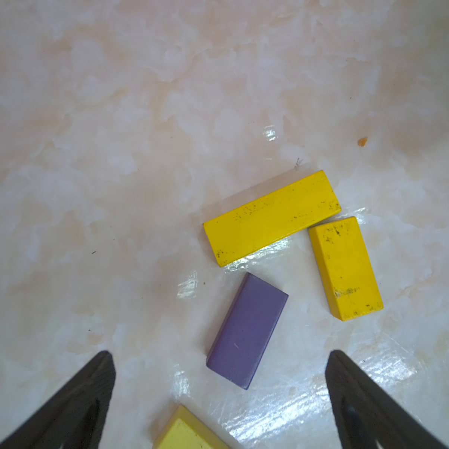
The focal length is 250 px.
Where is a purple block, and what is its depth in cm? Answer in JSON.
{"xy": [246, 330], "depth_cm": 15.7}
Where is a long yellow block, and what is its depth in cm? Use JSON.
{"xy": [272, 217], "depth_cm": 16.6}
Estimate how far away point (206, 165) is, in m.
0.18
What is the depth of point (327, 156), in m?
0.19
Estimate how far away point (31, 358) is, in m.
0.16
